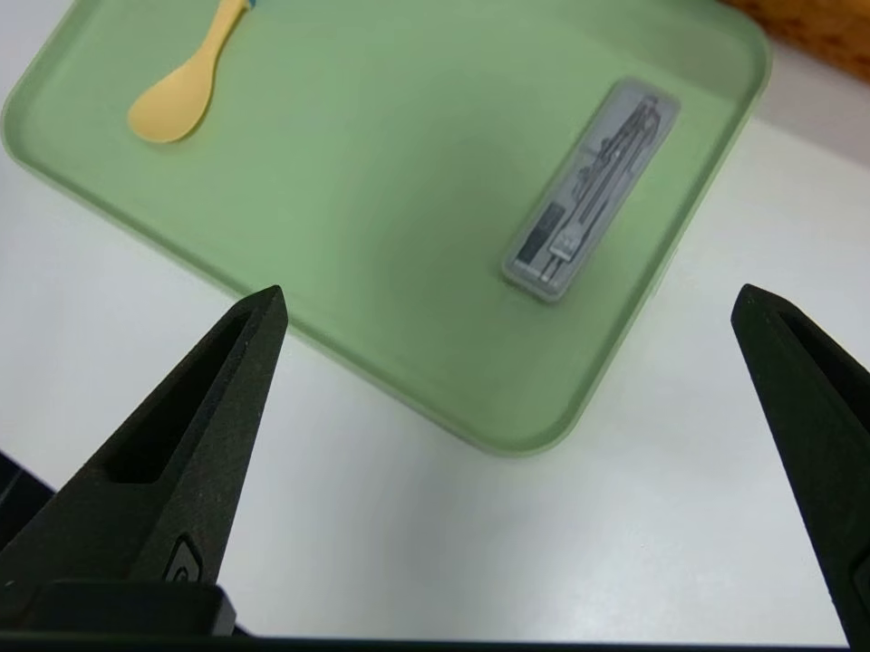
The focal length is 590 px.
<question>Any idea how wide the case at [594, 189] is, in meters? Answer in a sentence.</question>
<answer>The real width of the case at [594, 189] is roughly 0.037 meters.</answer>
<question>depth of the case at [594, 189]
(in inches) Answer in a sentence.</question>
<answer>The camera sees the case at [594, 189] at a depth of 12.1 inches.</answer>
